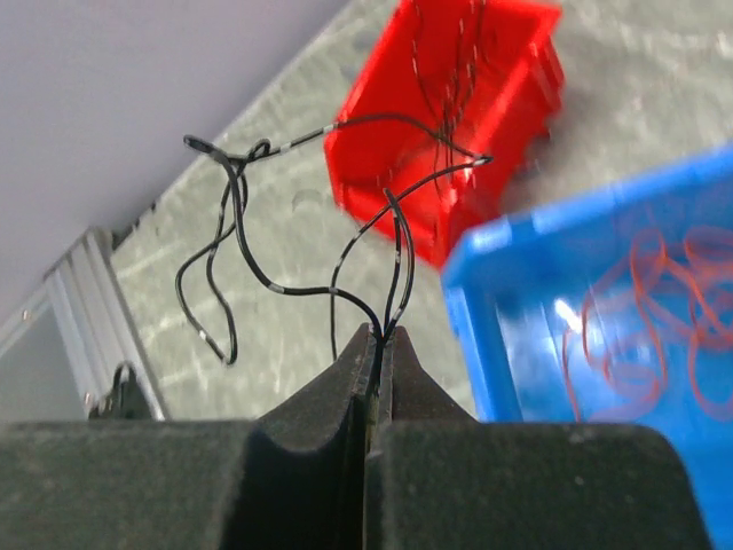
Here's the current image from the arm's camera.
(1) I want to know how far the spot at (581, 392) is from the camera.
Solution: 32.0 cm
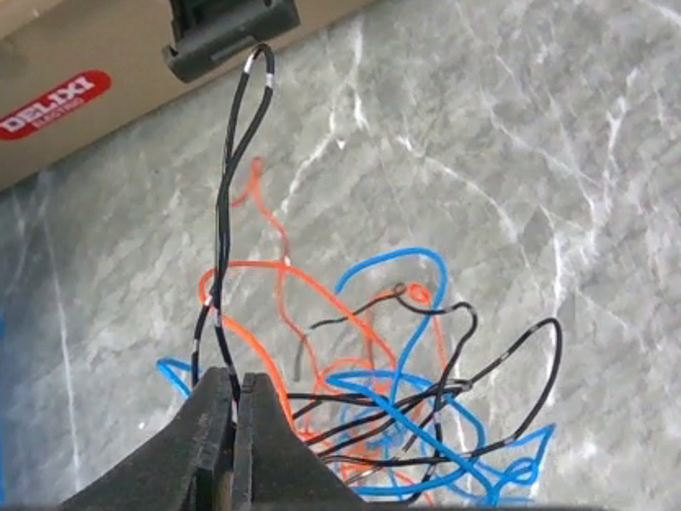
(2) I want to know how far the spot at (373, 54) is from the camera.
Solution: 41.0 cm
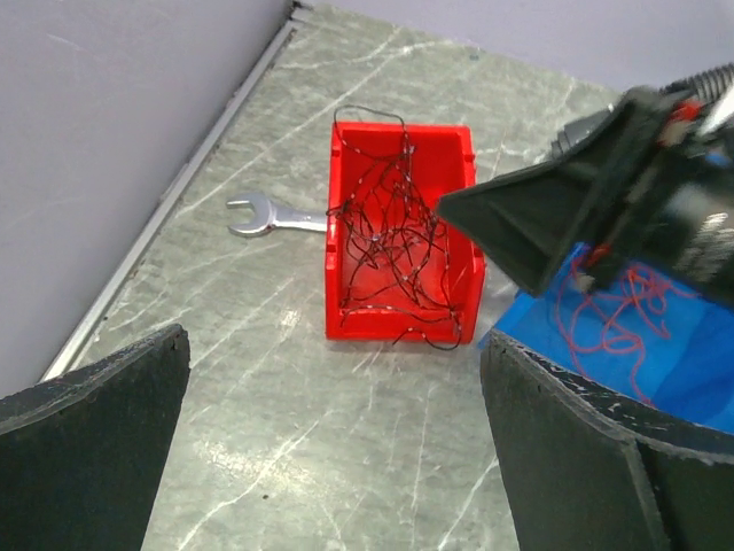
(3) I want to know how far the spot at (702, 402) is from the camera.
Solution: 34.6 cm
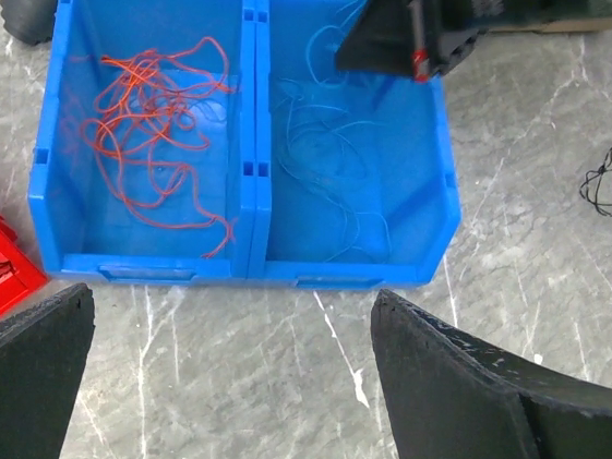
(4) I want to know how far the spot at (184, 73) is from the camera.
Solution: 46.4 cm
